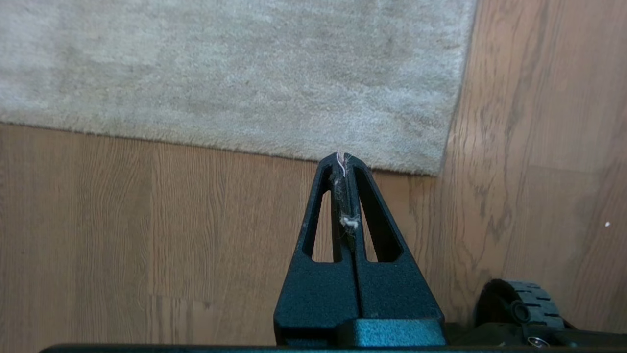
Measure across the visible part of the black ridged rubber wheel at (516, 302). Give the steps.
Actual size ~ 12.2 cm
Opposite edges: (477, 302), (554, 303)
Size in pixels = sqrt((554 - 477)**2 + (303 - 302)**2) = 77 px
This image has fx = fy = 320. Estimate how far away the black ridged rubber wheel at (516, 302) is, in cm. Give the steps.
Depth = focal length * actual size / size in pixels = 320 * 12.2 / 77 = 50.7 cm
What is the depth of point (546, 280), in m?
0.576
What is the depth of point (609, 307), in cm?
58.0
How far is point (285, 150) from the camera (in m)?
0.536
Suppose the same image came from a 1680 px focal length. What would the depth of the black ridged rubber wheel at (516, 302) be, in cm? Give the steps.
Depth = focal length * actual size / size in pixels = 1680 * 12.2 / 77 = 266.2 cm
